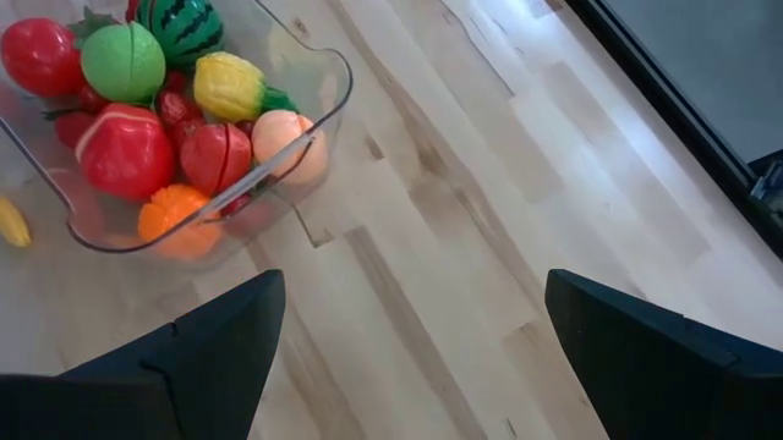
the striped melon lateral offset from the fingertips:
Left 15.9 centimeters.
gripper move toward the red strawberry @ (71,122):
Left 23.7 centimeters, up 2.1 centimeters, forward 19.0 centimeters.
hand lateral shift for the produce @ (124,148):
Left 17.9 centimeters.
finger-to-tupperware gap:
30.1 centimeters.
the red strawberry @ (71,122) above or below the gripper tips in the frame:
Above.
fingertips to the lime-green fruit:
27.1 centimeters.
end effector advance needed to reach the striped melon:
21.9 centimeters.
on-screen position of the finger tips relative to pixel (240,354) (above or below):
Above.
